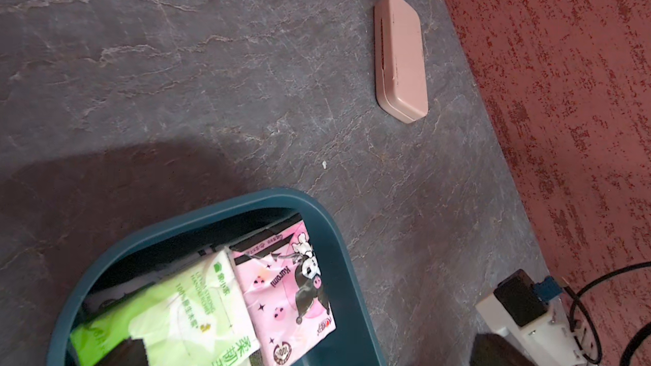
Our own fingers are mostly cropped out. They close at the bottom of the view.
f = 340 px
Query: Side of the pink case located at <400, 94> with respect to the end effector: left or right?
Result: right
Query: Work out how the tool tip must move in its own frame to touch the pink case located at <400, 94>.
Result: right by 10.7 cm; down by 3.2 cm; forward by 33.2 cm
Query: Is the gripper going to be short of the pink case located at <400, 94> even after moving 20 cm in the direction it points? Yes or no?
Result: yes
